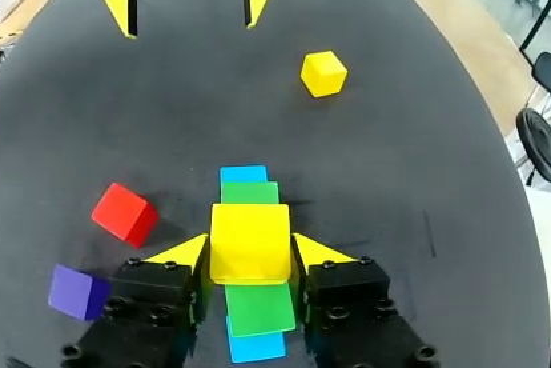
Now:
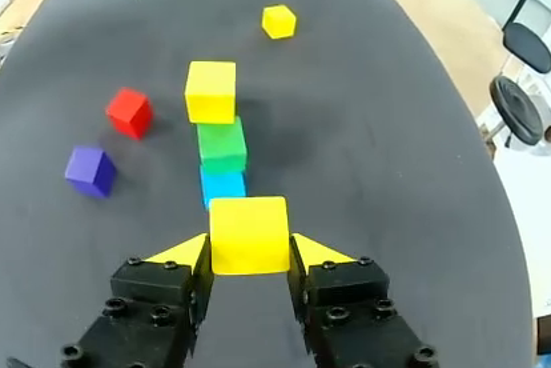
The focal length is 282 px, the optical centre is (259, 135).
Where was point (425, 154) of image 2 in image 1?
[482, 250]
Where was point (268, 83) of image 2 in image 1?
[314, 168]
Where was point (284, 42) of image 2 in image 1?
[330, 97]
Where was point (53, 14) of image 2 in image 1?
[43, 38]
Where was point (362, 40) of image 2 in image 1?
[420, 97]
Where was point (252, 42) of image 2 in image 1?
[291, 101]
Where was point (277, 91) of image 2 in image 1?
[326, 181]
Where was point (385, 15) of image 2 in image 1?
[438, 59]
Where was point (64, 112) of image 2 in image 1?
[48, 190]
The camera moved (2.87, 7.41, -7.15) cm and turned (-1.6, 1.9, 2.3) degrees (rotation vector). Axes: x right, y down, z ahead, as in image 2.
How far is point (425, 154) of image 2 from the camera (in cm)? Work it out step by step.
Same point in image 1: (482, 250)
Lens distortion: too large to triangulate
Depth ~ 26.6 cm
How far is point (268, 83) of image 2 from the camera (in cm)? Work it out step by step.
Same point in image 1: (314, 168)
Lens distortion: small
With the camera's turn undone = (314, 168) rotated by (1.6, -1.9, -2.3) degrees = (305, 158)
Disparity in y = 158 - 83 = 75 px
Pixels from centre = 158 - 135 = 23 px
Depth = (focal length * move down - pixels from centre * move ahead) / disparity = (282 * 7.41 - 23 * (-7.15)) / 75 = (2089.62 - (-164.45)) / 75 = 2254.07 / 75 = 30.1 cm
